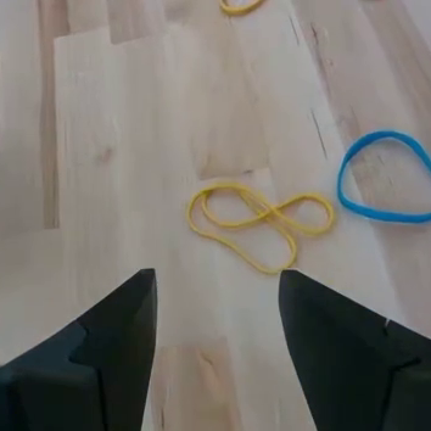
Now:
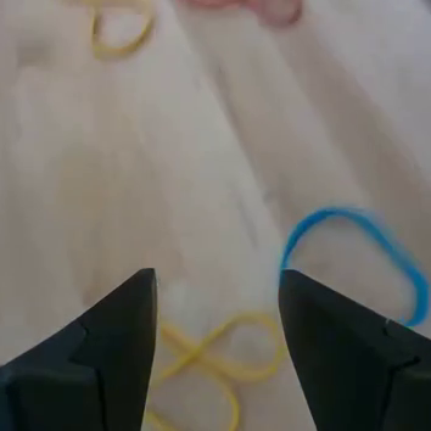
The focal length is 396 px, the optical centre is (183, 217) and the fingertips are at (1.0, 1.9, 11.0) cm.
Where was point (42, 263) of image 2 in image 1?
[173, 149]
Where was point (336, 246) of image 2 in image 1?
[386, 158]
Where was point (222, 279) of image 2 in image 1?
[297, 170]
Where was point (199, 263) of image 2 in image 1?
[281, 158]
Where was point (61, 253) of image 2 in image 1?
[186, 144]
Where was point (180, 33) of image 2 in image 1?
[288, 0]
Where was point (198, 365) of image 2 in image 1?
[273, 218]
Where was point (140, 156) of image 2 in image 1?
[248, 87]
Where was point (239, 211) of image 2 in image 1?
[315, 129]
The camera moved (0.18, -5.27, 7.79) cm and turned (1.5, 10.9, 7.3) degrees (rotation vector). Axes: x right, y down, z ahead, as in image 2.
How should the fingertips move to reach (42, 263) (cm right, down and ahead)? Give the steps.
Same point in image 1: (173, 149)
Lens distortion: small
Corrected for the turn = (173, 149) rotated by (-1.5, -10.9, -7.3) degrees = (89, 165)
Disparity in y = 165 - 263 = -98 px
Pixels from centre = 165 - 217 = -52 px
Depth = (focal length × move down - pixels from centre × move ahead) / disparity = (396 × (-5.27) - (-52) × 7.79) / (-98) = (-2086.92 - (-405.08)) / (-98) = -1681.84 / (-98) = 17.2 cm
Right of the camera = (x - centre x) × depth / focal length = (42 - 183) × 17.2 / 396 = -6.1 cm
Down from the camera = (y - centre y) × depth / focal length = (263 - 217) × 17.2 / 396 = 2.0 cm
Offset = (right, down, depth) - fingertips = (-6.1, 2.0, 17.2) - (1.0, 1.9, 11.0) = (-7.1, 0.1, 6.2) cm
Between the fingers? no
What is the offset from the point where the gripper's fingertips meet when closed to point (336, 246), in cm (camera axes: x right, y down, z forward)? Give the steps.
Same point in image 1: (386, 158)
Lens distortion: small
Corrected for the turn = (386, 158) rotated by (-1.5, -10.9, -7.3) degrees = (290, 154)
Disparity in y = 154 - 246 = -92 px
Pixels from centre = 154 - 217 = -63 px
Depth = (focal length × move down - pixels from centre × move ahead) / disparity = (396 × (-5.27) - (-63) × 7.79) / (-92) = (-2086.92 - (-490.77)) / (-92) = -1596.15 / (-92) = 17.3 cm
Right of the camera = (x - centre x) × depth / focal length = (336 - 183) × 17.3 / 396 = 6.7 cm
Down from the camera = (y - centre y) × depth / focal length = (246 - 217) × 17.3 / 396 = 1.3 cm
Offset = (right, down, depth) - fingertips = (6.7, 1.3, 17.3) - (1.0, 1.9, 11.0) = (5.7, -0.6, 6.3) cm
Between the fingers? no
